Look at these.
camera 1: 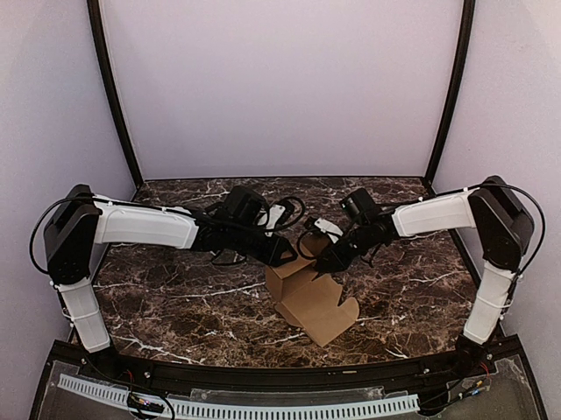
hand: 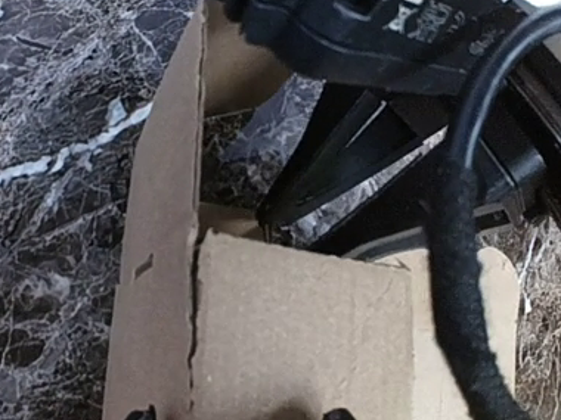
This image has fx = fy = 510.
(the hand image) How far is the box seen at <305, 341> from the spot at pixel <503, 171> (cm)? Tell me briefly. Somewhere around 5.9 centimeters.
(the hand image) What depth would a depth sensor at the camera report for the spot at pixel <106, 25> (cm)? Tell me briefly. Depth: 20.9 centimeters.
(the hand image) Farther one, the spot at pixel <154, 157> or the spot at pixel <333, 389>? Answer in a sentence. The spot at pixel <154, 157> sits farther back.
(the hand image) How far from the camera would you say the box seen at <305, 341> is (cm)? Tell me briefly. 10.3 centimeters or so.
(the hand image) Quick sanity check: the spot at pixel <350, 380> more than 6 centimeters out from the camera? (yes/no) yes
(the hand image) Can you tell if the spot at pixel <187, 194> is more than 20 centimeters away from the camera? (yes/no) no
